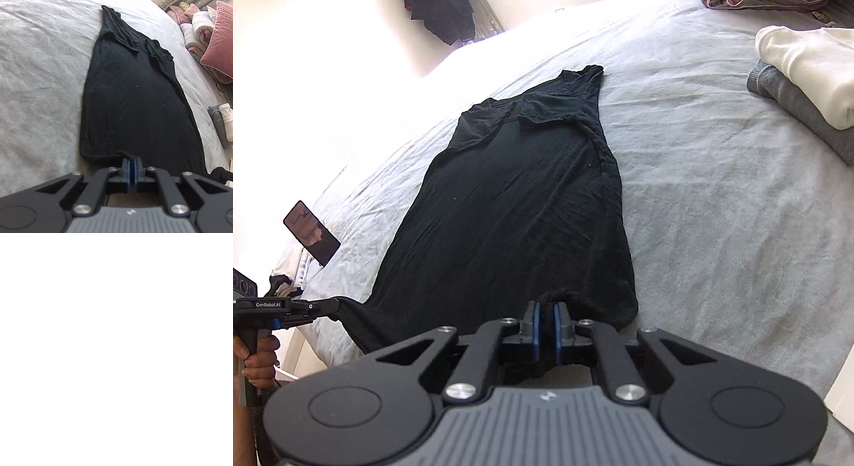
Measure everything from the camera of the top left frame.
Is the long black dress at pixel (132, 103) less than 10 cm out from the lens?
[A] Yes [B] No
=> B
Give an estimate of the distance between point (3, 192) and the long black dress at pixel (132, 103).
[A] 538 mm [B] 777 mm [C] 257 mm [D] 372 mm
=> C
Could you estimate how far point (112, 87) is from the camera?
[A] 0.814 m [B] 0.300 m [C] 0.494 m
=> B
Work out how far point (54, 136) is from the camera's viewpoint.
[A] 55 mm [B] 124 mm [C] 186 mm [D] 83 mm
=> C
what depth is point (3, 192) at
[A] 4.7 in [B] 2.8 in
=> A
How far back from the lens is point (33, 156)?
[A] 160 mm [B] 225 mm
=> A
